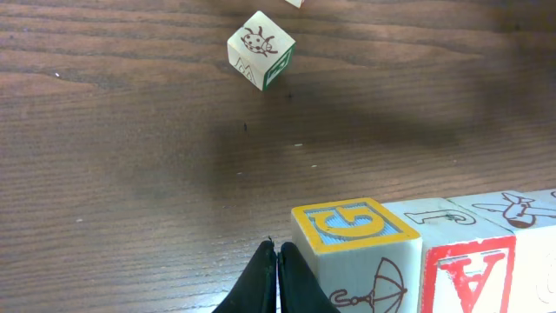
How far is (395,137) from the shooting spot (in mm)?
204

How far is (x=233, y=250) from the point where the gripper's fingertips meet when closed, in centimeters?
9.2

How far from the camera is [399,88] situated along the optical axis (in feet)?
0.690

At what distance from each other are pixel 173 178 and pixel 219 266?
0.206 ft

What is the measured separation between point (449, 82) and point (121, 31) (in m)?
0.243

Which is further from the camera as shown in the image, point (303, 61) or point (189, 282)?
point (303, 61)

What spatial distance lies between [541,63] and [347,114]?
0.177m

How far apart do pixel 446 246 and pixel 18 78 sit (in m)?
0.248

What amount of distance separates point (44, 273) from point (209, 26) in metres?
0.187

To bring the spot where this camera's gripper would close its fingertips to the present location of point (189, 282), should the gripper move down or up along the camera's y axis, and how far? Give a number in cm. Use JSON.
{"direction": "down", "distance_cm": 4.3}

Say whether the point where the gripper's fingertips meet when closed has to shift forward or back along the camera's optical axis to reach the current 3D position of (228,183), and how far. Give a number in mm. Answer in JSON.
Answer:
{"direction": "forward", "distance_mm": 90}

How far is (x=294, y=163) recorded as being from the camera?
0.192 m

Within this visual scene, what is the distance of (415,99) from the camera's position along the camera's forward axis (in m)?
0.211

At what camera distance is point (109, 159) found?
0.584ft

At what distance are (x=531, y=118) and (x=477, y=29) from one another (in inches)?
3.28

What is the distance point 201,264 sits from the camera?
0.176 meters

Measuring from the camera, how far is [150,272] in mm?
171

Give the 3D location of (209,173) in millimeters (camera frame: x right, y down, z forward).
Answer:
(-46, 11, 184)

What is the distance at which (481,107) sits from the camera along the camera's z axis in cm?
21.7

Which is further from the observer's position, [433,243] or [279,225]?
[279,225]

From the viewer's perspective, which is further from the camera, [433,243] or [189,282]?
[189,282]

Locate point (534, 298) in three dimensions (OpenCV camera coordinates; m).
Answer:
(0.085, 0.047, 0.093)

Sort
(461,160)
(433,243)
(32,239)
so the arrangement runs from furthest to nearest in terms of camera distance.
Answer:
1. (461,160)
2. (32,239)
3. (433,243)

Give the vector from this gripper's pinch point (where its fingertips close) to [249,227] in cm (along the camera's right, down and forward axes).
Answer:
(-1.9, 1.2, 8.7)

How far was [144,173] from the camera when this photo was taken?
179mm

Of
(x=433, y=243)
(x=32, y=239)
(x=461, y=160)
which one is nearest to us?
(x=433, y=243)

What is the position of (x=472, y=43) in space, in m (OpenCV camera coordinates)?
(0.156, -0.092, 0.226)
